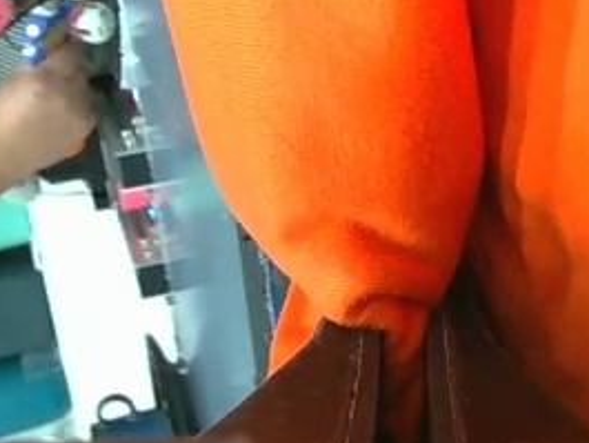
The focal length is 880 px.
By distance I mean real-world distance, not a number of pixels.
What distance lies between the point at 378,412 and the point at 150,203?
31.42 inches

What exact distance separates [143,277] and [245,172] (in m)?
0.721

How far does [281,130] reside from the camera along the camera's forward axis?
0.112 m

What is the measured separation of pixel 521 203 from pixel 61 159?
932 mm

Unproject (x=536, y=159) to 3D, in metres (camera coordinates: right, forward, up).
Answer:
(0.030, 0.104, 0.008)

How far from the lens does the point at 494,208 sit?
0.380 ft

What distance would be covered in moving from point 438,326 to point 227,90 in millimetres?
41

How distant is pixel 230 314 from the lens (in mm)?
473

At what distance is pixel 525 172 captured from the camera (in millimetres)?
107

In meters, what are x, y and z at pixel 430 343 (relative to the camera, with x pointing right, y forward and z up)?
(0.017, 0.110, -0.015)

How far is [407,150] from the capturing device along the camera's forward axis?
106mm

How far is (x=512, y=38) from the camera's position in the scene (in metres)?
0.105

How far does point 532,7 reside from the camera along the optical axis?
0.329 feet

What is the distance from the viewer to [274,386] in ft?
0.316

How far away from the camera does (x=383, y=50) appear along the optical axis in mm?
104

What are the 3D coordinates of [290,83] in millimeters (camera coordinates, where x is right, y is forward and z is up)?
(0, 110, 17)
